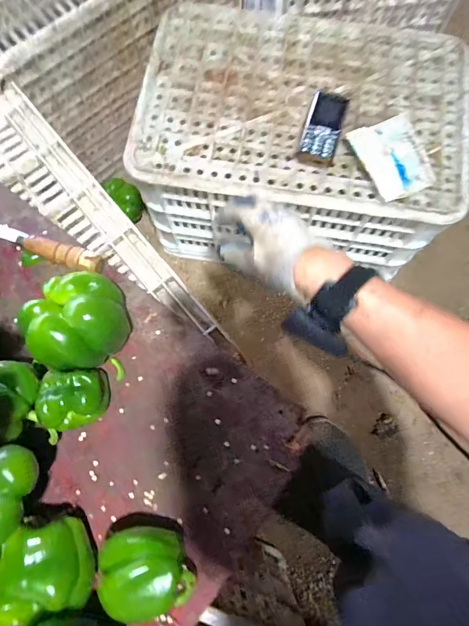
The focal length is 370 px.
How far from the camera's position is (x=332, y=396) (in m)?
0.740

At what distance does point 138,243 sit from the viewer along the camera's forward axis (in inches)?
17.68

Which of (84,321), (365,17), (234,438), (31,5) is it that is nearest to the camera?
(84,321)

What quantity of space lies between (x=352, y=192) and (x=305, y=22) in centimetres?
32.1

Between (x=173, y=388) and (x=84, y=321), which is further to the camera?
(x=173, y=388)

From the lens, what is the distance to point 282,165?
21.79 inches

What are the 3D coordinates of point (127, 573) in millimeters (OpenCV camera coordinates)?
(-88, 215, 304)

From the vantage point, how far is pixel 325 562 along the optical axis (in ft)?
2.201

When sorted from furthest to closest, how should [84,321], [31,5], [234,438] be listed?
[31,5] > [234,438] > [84,321]

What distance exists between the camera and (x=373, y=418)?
2.351 ft

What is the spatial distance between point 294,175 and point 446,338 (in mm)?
346

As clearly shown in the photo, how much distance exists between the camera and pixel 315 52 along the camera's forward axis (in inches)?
23.55

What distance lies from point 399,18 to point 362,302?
2.216ft

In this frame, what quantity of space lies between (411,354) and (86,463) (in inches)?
12.96

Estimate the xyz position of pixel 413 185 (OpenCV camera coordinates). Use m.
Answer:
(0.250, -0.178, 0.516)

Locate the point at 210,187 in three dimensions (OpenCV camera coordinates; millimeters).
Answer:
(-36, -187, 549)

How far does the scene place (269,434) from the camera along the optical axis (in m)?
0.381

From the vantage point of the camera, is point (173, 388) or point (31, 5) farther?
point (31, 5)

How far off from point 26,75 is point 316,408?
0.747 meters

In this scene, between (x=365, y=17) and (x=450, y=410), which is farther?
(x=365, y=17)

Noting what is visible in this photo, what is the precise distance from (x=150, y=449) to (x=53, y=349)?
14.0 cm

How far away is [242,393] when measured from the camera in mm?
392

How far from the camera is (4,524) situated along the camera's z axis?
0.950ft
